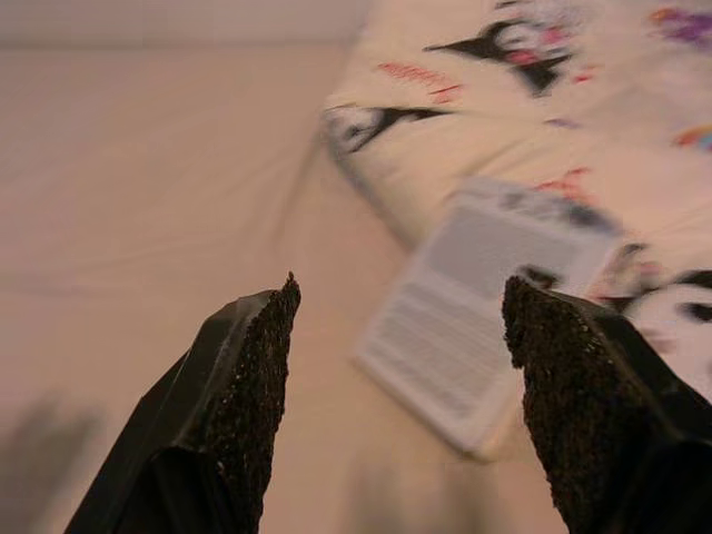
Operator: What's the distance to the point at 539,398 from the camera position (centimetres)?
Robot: approx. 9.0 centimetres
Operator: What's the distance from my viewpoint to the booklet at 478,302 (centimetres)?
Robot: approx. 34.0 centimetres
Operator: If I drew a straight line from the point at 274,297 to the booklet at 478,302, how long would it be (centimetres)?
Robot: approx. 27.2 centimetres
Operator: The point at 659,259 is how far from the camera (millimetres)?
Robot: approx. 318 millimetres
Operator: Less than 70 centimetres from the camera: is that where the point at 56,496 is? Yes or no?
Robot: yes
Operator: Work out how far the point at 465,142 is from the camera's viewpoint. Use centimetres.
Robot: approx. 41.7 centimetres
